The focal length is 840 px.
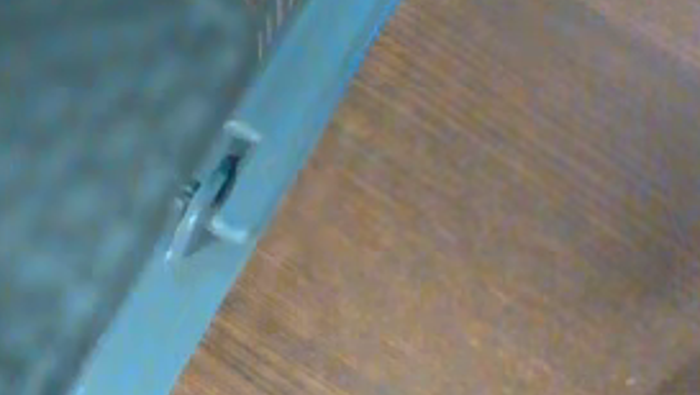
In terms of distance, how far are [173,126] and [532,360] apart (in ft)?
0.720

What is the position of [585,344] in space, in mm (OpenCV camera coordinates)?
(117, 76, 459)

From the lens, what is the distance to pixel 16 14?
400 mm

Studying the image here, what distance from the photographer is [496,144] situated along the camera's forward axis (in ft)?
1.539

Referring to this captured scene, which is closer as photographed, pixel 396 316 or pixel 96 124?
pixel 96 124

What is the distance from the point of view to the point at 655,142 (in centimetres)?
48.2

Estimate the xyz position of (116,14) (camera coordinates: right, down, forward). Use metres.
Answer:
(-0.117, -0.092, 0.407)

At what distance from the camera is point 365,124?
46.0cm

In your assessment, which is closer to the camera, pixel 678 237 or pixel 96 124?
pixel 96 124

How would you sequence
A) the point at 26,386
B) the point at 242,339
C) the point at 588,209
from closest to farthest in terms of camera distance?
1. the point at 26,386
2. the point at 242,339
3. the point at 588,209

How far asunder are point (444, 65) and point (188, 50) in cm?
14.3

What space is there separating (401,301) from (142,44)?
18.7 centimetres

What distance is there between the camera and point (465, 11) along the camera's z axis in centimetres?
47.9

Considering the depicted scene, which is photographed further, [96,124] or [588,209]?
[588,209]

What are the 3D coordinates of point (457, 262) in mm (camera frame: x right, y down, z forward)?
(53, 35, 455)

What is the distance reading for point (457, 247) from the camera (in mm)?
457

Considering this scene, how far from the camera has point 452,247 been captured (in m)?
0.456

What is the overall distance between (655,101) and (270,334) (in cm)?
24.0

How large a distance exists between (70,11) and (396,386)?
0.253m

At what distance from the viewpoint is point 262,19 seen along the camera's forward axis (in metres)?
0.410

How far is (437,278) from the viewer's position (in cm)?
45.2

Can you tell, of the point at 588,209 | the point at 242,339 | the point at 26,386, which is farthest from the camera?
the point at 588,209

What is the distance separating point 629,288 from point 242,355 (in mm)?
204
